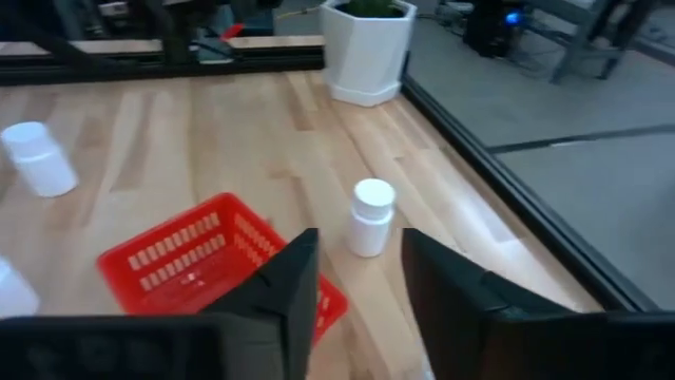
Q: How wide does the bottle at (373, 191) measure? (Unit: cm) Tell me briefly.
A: It measures about 3.6cm.
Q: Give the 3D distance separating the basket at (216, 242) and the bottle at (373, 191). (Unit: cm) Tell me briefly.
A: 15.0cm
